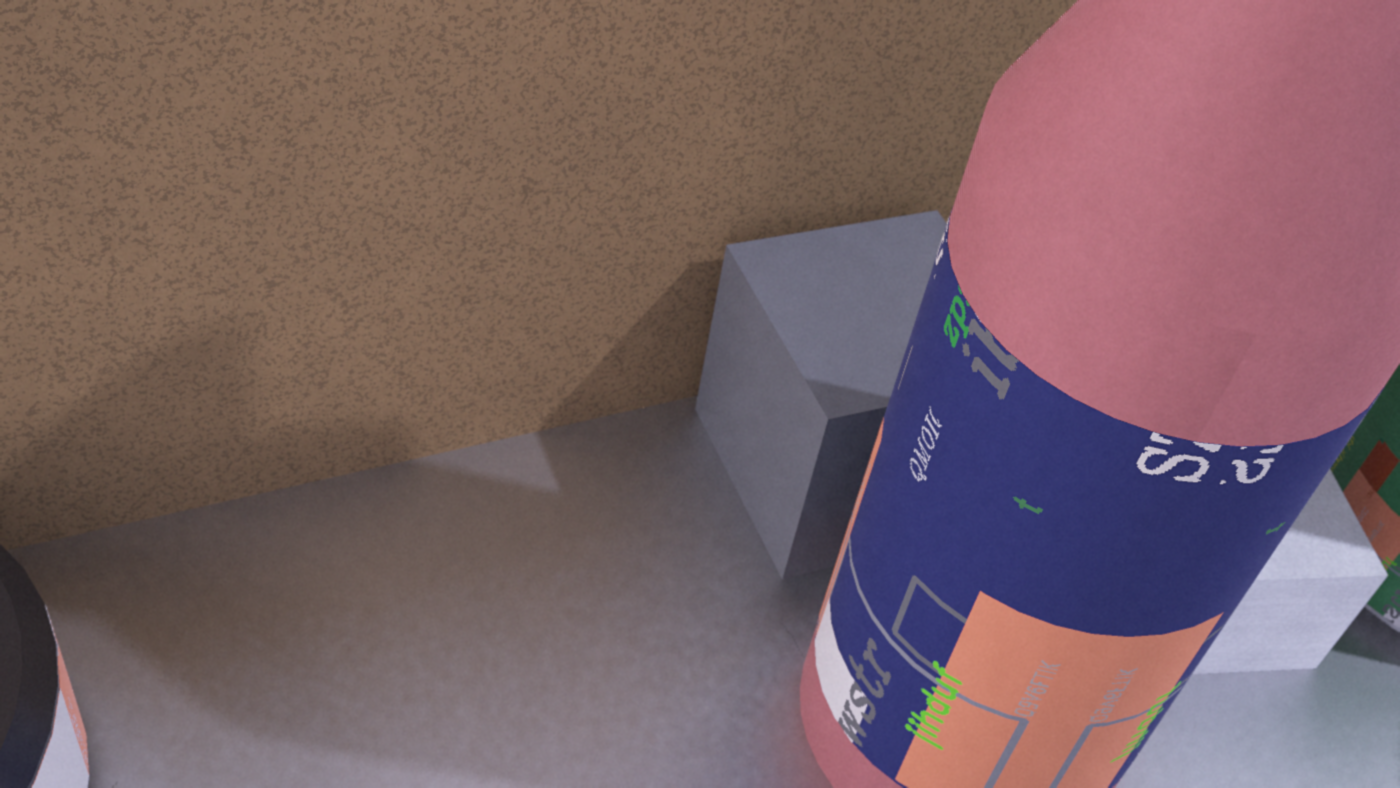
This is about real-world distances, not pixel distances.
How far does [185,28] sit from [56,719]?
0.098m

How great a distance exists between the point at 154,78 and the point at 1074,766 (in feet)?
0.546

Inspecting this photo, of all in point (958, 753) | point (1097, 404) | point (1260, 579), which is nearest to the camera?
point (1097, 404)

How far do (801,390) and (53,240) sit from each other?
12.0 centimetres

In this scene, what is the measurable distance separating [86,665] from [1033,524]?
0.523 ft

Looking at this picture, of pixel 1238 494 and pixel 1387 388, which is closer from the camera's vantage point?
pixel 1238 494

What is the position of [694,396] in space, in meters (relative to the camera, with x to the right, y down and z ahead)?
(-0.001, 0.001, 0.310)

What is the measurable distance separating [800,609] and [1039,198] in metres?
0.128

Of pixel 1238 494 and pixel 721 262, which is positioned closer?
pixel 1238 494

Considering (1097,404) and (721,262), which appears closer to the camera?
(1097,404)

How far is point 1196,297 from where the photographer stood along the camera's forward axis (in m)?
0.157

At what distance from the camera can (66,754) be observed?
0.708 feet

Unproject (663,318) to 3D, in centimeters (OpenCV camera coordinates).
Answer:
(-0.7, -1.5, 28.9)

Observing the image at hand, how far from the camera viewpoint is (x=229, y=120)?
21.8 centimetres

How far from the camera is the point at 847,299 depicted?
0.269m

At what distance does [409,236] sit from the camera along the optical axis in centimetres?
24.8

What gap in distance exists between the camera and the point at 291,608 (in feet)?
0.860

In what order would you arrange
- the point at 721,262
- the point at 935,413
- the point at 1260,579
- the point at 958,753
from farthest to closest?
the point at 721,262 > the point at 1260,579 > the point at 958,753 > the point at 935,413

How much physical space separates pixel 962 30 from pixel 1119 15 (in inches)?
4.24

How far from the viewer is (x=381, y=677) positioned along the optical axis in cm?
25.5

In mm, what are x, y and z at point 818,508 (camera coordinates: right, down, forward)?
(21, 20, 267)

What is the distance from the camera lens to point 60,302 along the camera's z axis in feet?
0.752

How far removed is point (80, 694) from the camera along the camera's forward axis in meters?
0.245
